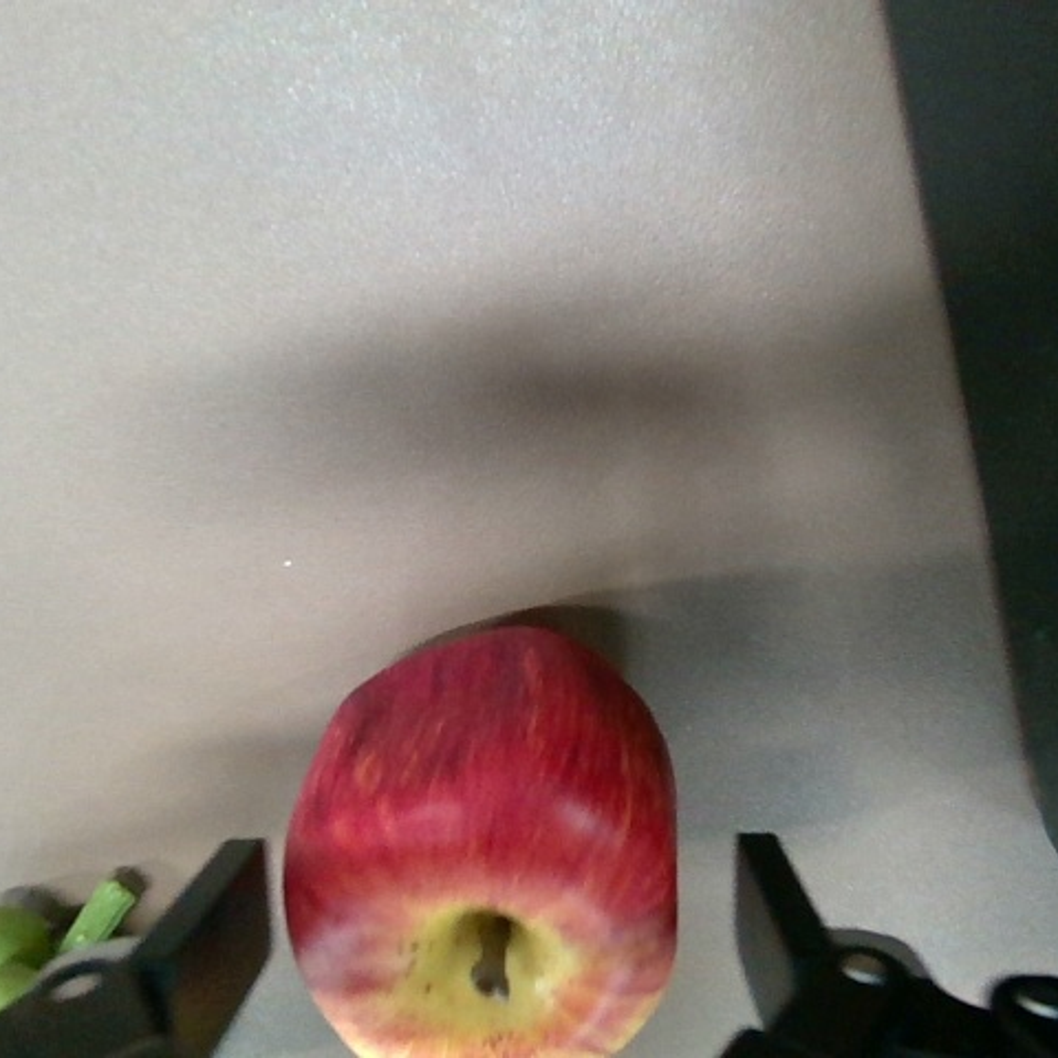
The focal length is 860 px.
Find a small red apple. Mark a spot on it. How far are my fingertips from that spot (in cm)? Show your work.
Where the fingertips would meet: at (506, 861), depth ≈ 16.4 cm
Small red apple: at (483, 847), depth ≈ 11.9 cm
Forward = object depth - fingertip depth = 11.9 - 16.4 = -4.5 cm
Right of the fingertips ≈ 0.0 cm
Down from the fingertips ≈ -1.9 cm
Distance = sqrt(forward^2 + right^2 + down^2) = sqrt((-4.5)^2 + 0.0^2 + (-1.9)^2) = 4.9 cm
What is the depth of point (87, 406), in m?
0.158
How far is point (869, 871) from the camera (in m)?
0.197
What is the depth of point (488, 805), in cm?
12.1
